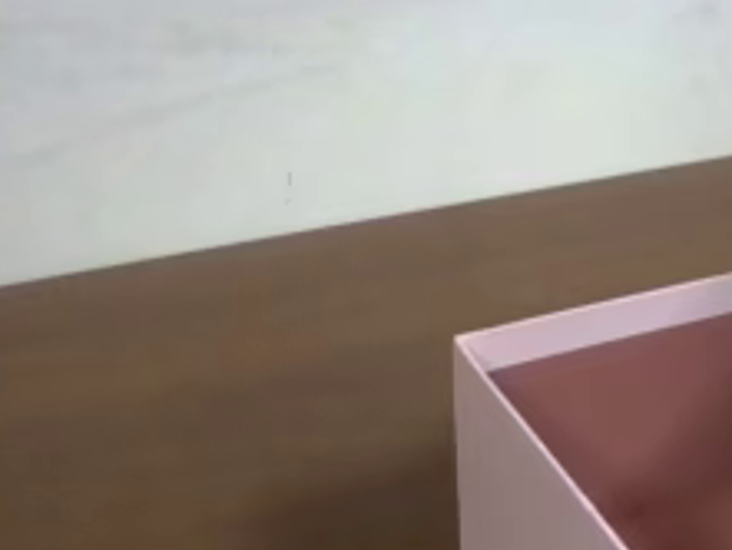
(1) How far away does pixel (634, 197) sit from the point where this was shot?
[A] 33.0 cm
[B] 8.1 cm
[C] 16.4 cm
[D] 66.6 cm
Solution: D
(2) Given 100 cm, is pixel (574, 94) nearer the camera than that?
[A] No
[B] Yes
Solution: B
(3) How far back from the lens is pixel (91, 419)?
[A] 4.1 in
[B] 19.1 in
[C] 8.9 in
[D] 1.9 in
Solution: B
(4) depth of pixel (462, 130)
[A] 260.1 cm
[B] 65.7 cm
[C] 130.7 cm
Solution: B
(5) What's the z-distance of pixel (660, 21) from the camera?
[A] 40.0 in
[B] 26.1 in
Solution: B
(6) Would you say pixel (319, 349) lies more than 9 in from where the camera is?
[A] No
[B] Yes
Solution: B
